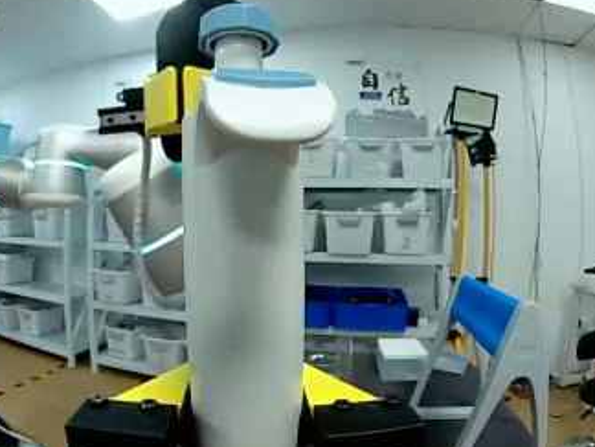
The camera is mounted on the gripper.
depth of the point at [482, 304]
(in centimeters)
48.2 centimeters

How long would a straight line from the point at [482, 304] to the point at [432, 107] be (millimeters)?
2458 millimeters

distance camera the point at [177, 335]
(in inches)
99.1 inches

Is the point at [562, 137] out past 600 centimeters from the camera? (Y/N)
N

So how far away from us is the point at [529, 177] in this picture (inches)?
98.8 inches

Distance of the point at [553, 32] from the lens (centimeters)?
232.7 centimeters

